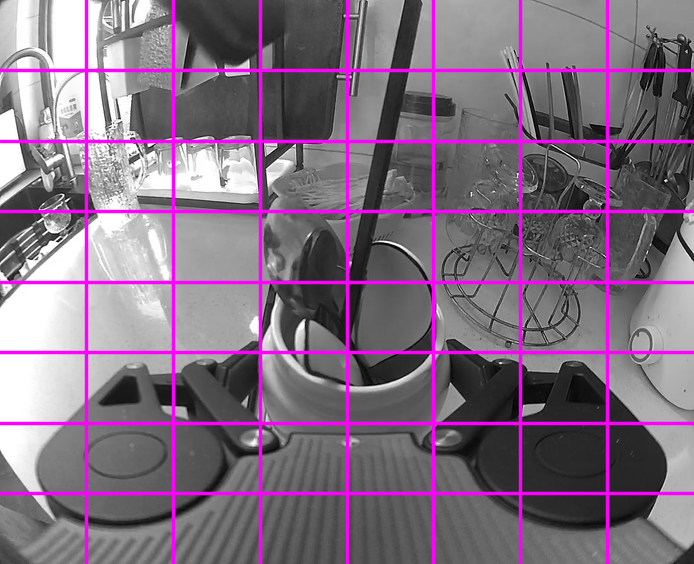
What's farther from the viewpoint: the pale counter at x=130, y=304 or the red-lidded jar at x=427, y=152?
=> The red-lidded jar
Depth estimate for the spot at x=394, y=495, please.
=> 4.3 cm
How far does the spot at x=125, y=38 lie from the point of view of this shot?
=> 28.6 cm
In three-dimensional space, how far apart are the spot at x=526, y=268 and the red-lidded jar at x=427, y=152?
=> 19.7 cm
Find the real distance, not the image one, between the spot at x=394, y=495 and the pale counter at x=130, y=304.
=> 34.0 cm
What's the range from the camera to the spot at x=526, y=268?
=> 35.0 cm
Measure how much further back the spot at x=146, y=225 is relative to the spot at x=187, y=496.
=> 36.7 cm
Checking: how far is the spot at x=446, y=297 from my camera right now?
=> 31.5 cm
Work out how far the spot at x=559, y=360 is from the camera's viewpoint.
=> 24.8 cm
